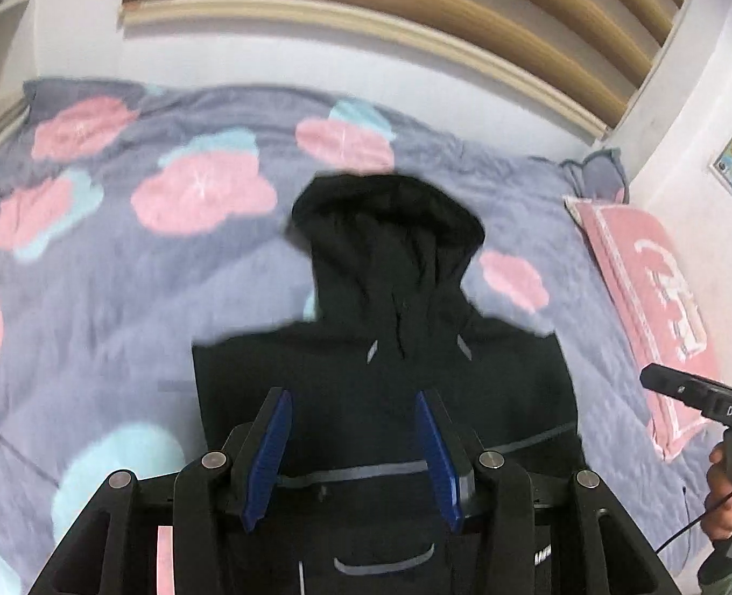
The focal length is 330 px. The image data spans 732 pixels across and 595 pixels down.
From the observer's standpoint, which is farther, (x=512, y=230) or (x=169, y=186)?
(x=512, y=230)

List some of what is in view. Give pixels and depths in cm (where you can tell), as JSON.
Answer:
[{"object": "pink pillow", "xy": [649, 296]}, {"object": "headboard", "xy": [364, 11]}, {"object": "black hooded jacket", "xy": [380, 372], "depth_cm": 34.6}, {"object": "cloud-patterned bedspread", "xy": [94, 286], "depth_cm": 30.1}]

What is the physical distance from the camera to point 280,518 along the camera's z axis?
22.7 centimetres

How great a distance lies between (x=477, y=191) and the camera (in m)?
0.670

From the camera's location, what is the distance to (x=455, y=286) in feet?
1.477

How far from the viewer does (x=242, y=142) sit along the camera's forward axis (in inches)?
20.00

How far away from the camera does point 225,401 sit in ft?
0.920

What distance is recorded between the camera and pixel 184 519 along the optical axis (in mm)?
52

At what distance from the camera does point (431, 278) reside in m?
0.445

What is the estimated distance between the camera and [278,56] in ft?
1.834

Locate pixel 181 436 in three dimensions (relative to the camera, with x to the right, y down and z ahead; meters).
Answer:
(-0.175, 0.132, 0.258)

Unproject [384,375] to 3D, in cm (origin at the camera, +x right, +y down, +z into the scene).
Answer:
(1.9, 8.3, 34.6)

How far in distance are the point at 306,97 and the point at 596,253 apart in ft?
2.555

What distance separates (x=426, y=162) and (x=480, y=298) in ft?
1.096

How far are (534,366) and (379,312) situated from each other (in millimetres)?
244

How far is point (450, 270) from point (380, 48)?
1.728ft

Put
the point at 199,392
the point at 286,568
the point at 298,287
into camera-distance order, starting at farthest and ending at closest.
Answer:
the point at 298,287 > the point at 199,392 > the point at 286,568
